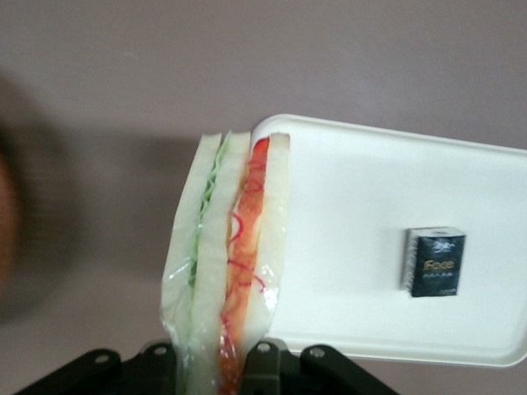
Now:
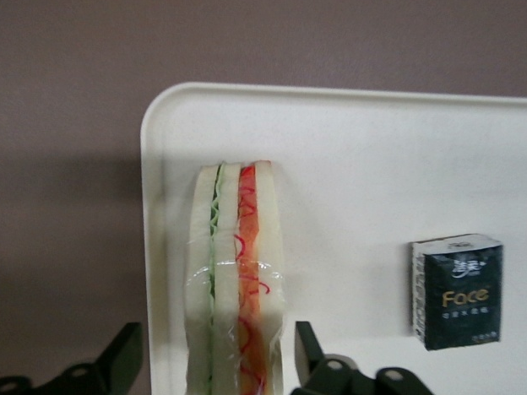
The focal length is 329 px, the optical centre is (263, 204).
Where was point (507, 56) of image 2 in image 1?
[484, 116]
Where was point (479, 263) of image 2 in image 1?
[450, 244]
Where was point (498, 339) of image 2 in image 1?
[456, 293]
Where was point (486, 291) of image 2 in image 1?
[452, 262]
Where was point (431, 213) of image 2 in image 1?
[424, 211]
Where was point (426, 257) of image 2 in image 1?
[419, 238]
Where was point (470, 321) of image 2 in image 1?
[440, 280]
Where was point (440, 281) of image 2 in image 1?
[425, 253]
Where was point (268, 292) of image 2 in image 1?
moved
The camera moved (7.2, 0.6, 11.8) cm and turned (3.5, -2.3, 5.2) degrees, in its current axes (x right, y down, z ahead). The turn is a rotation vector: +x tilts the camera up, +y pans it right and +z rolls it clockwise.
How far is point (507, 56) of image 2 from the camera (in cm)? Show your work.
In image 1: (484, 116)
Lens distortion: small
Corrected for the turn = (484, 116) rotated by (-3.5, 2.3, -5.2) degrees = (492, 115)
Parallax in y = 115 - 56 = 59 px
Pixels from centre = 115 - 204 = -89 px
Depth = (focal length * move down - pixels from centre * move ahead) / parallax = (329 * 0.6 - (-89) * 11.8) / 59 = (197.4 - (-1050.2)) / 59 = 1247.6 / 59 = 21.1 cm
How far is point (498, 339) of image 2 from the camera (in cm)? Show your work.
In image 1: (456, 293)
Lens distortion: small
Corrected for the turn = (456, 293) rotated by (-3.5, 2.3, -5.2) degrees = (486, 298)
Parallax in y = 298 - 339 = -41 px
Pixels from centre = 298 - 204 = 94 px
Depth = (focal length * move down - pixels from centre * move ahead) / parallax = (329 * 0.6 - 94 * 11.8) / (-41) = (197.4 - 1109.2) / (-41) = -911.8 / (-41) = 22.2 cm
